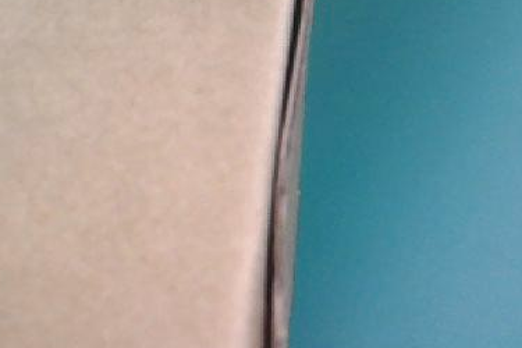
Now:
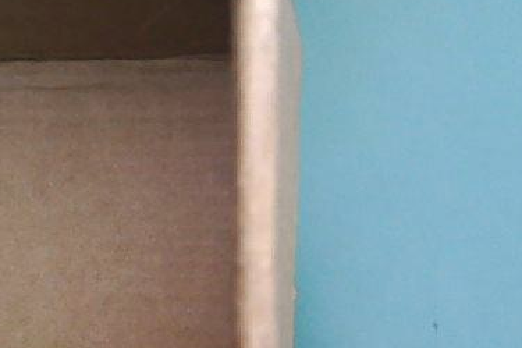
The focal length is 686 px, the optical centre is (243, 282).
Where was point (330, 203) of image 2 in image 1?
out of view
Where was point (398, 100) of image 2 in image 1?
out of view
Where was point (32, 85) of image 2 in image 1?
out of view
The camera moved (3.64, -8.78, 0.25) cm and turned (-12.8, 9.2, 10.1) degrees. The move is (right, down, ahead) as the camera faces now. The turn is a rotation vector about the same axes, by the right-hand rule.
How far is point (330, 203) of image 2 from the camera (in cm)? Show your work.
Match in image 1: out of view, so can't triangulate
Depth by eye ≈ 28.2 cm
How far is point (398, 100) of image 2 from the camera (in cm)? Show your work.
Match in image 1: out of view, so can't triangulate
Depth by eye ≈ 28.7 cm
